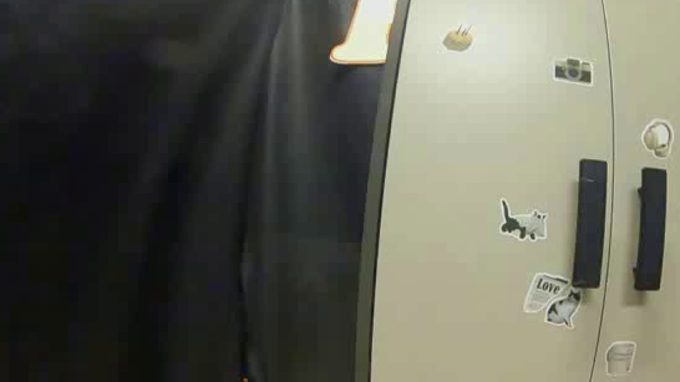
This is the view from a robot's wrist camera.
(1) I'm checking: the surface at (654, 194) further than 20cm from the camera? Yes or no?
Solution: Yes.
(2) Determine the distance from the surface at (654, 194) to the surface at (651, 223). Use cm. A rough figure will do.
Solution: 3cm.
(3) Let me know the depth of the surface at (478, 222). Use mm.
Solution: 383mm.
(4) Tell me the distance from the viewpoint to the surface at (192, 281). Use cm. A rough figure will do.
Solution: 75cm.
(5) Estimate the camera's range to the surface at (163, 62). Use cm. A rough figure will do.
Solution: 64cm.
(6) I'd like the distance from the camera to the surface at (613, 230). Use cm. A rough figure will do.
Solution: 34cm.
